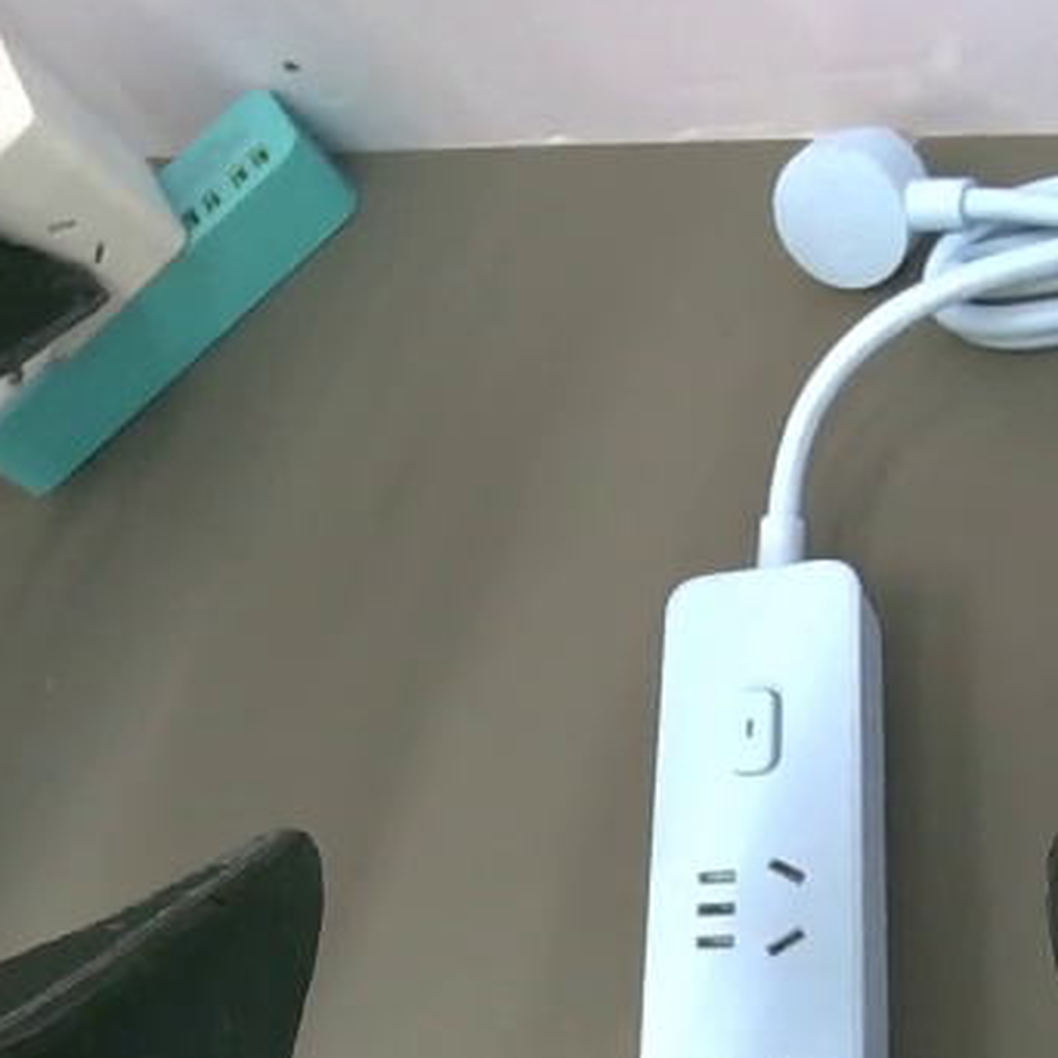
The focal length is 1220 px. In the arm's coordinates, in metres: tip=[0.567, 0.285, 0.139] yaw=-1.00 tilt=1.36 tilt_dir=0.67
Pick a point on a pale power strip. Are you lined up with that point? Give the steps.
Pale power strip: pixel (762, 994)
Going straight down, the gripper lands at: (889, 1004)
Offset right in the picture ~ -0.021 m
Offset up in the picture ~ 0.002 m
Picture right, in the arm's axes = (cos(yaw), sin(yaw)) = (cos(-1.00), sin(-1.00)) = (0.540, -0.841)
Picture up, in the arm's axes = (-sin(yaw), cos(yaw)) = (0.841, 0.540)
Move = offset right * picture right + offset up * picture up = -0.021 * (0.540, -0.841) + 0.002 * (0.841, 0.540) = (-0.010, 0.019) m
Target = tip + move = (0.567, 0.285) + (-0.010, 0.019) = (0.557, 0.304) m
Length of the move = sqrt((-0.010)**2 + 0.019**2) = 0.021 m
Lined up (within 0.02 m)? 0.021 >= 0.02, so no
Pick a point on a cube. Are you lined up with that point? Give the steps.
Cube: pixel (4, 140)
Going straight down, the gripper lands at: (889, 1004)
Offset right in the picture ~ -0.221 m
Offset up in the picture ~ 0.246 m
Picture right, in the arm's axes = (cos(yaw), sin(yaw)) = (cos(-1.00), sin(-1.00)) = (0.540, -0.841)
Picture up, in the arm's axes = (-sin(yaw), cos(yaw)) = (0.841, 0.540)
Move = offset right * picture right + offset up * picture up = -0.221 * (0.540, -0.841) + 0.246 * (0.841, 0.540) = (0.088, 0.319) m
Target = tip + move = (0.567, 0.285) + (0.088, 0.319) = (0.655, 0.604) m
Length of the move = sqrt(0.088**2 + 0.319**2) = 0.331 m
Lined up (within 0.02 m)? 0.331 >= 0.02, so no
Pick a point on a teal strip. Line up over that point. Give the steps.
Teal strip: pixel (159, 298)
Going straight down, the gripper lands at: (889, 1004)
Offset right in the picture ~ -0.228 m
Offset up in the picture ~ 0.245 m
Picture right, in the arm's axes = (cos(yaw), sin(yaw)) = (cos(-1.00), sin(-1.00)) = (0.540, -0.841)
Picture up, in the arm's axes = (-sin(yaw), cos(yaw)) = (0.841, 0.540)
Move = offset right * picture right + offset up * picture up = -0.228 * (0.540, -0.841) + 0.245 * (0.841, 0.540) = (0.083, 0.324) m
Target = tip + move = (0.567, 0.285) + (0.083, 0.324) = (0.650, 0.609) m
Length of the move = sqrt(0.083**2 + 0.324**2) = 0.334 m
Lined up to begin with (within 0.02 m)? 0.334 >= 0.02, so no
